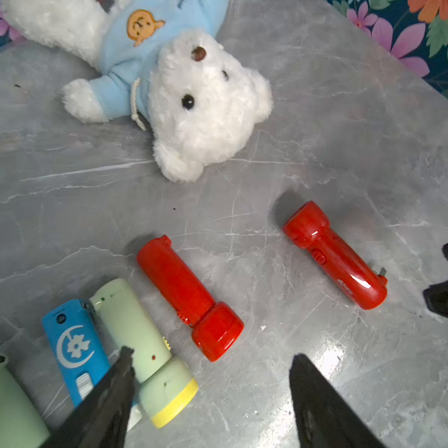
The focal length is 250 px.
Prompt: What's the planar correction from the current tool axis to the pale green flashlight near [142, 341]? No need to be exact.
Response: left 7 centimetres, down 10 centimetres

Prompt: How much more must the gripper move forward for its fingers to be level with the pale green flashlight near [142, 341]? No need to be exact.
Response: 9 centimetres

